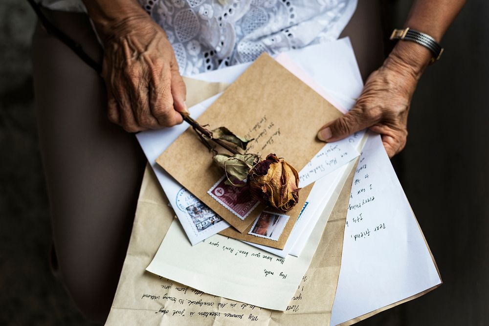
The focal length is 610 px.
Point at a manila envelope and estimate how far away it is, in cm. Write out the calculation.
Pixel: (260, 121)
Edge pixels: (193, 193), (307, 86)
Size in the image = sqrt((307 - 193)^2 + (193 - 86)^2) = 156 px
Physical size: about 15.7 cm
Distance = focal length * physical size / size in the image = 610 * 15.7 / 156 = 61.4 cm
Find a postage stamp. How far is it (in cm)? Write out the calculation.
Pixel: (233, 198)
Edge pixels: (212, 186), (253, 209)
Size in the image = sqrt((253 - 212)^2 + (209 - 186)^2) = 47 px
Physical size: about 4.4 cm
Distance = focal length * physical size / size in the image = 610 * 4.4 / 47 = 57.1 cm
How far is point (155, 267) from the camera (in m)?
0.58
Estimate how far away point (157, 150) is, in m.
0.61
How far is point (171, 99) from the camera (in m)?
0.60
